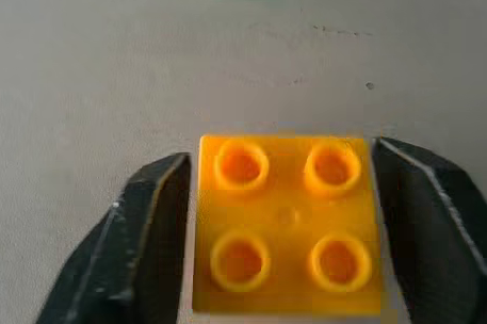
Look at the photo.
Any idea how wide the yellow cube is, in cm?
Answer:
3.4
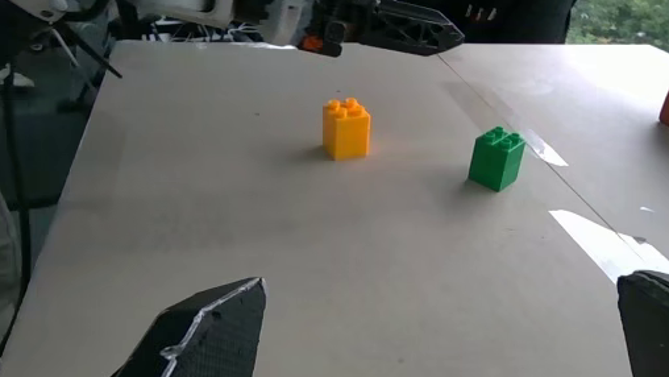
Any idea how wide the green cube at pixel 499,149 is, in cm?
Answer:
3.9
